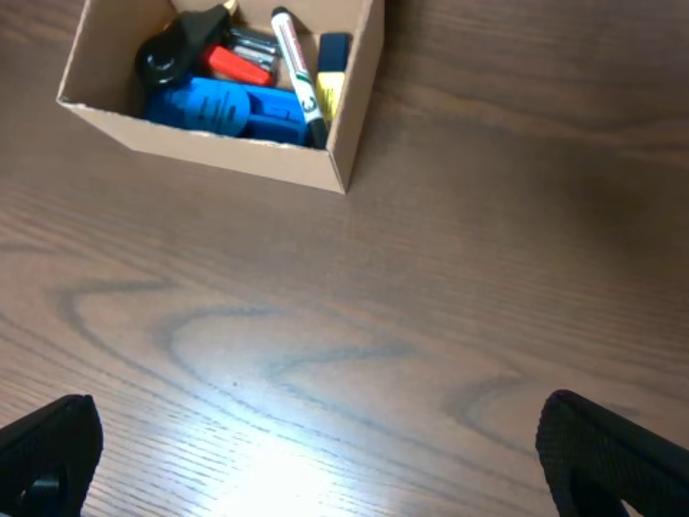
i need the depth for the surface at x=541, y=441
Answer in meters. The camera is 0.095 meters from the surface at x=541, y=441.
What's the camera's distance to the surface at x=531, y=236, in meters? Approximately 0.360 meters.
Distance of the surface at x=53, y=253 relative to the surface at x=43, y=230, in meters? I get 0.024 meters.
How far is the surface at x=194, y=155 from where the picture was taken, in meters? Its depth is about 0.357 meters.
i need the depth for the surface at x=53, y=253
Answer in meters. Roughly 0.388 meters.
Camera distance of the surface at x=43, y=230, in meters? Approximately 0.392 meters.
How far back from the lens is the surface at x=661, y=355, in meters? 0.343 meters or so.
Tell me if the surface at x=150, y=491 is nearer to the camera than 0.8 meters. yes
